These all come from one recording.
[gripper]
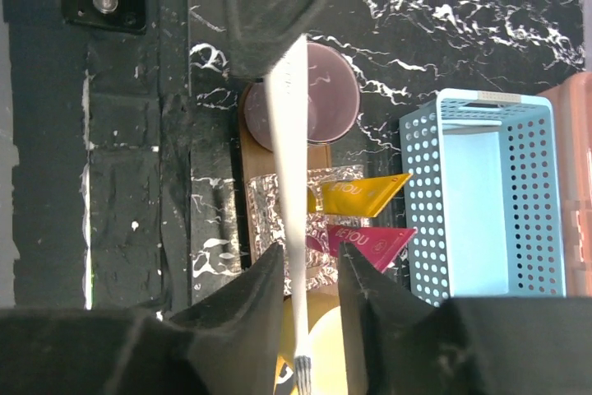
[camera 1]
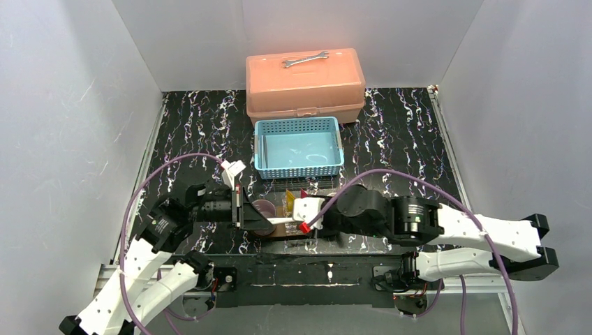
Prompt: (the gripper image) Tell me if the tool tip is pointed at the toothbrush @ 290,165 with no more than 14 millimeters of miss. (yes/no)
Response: no

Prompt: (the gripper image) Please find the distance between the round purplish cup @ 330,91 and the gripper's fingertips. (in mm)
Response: ~237 millimeters

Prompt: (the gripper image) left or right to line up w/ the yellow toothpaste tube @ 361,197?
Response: right

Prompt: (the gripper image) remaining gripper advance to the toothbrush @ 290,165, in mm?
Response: ~17 millimeters

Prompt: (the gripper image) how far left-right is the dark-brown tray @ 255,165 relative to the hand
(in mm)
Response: 58 millimeters to the left

